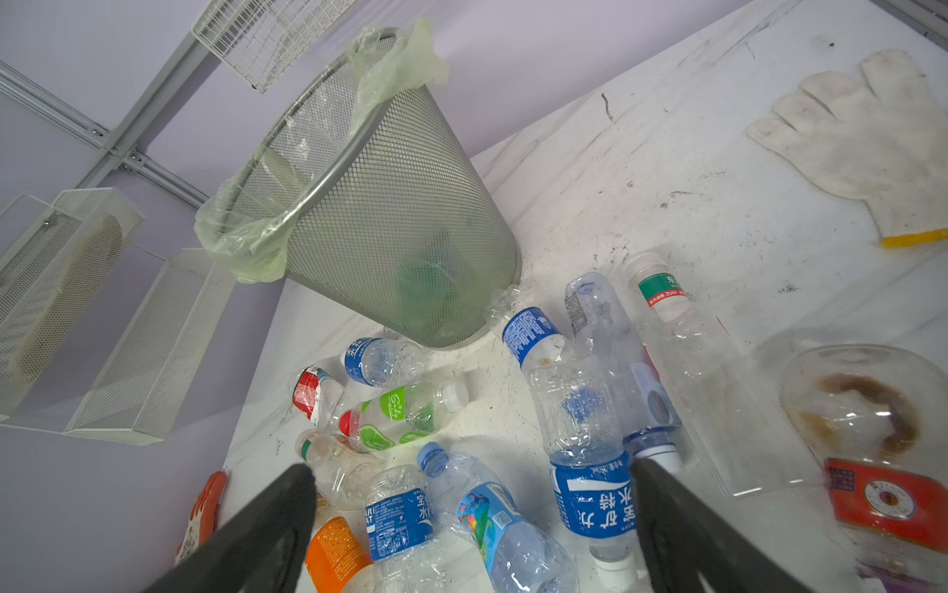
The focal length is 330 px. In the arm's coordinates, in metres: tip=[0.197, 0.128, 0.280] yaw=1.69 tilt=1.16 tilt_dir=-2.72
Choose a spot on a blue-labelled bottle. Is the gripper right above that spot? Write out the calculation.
Blue-labelled bottle: pixel (590, 503)
Spot straight below the gripper: (647, 508)
Offset right in the picture ≈ -0.025 m
Offset up in the picture ≈ 0.002 m
Picture right, in the arm's axes = (cos(yaw), sin(yaw)) = (cos(1.69), sin(1.69)) = (-0.119, 0.993)
Picture up, in the arm's axes = (-sin(yaw), cos(yaw)) = (-0.993, -0.119)
Move = offset right × picture right + offset up × picture up = -0.025 × (-0.119, 0.993) + 0.002 × (-0.993, -0.119) = (0.001, -0.025) m
New position = tip + move = (0.197, 0.128) + (0.001, -0.025) = (0.198, 0.103) m
Distance to move = √(0.001² + (-0.025)²) = 0.025 m
Lined up (within 0.02 m)? 0.025 ≥ 0.02, so no
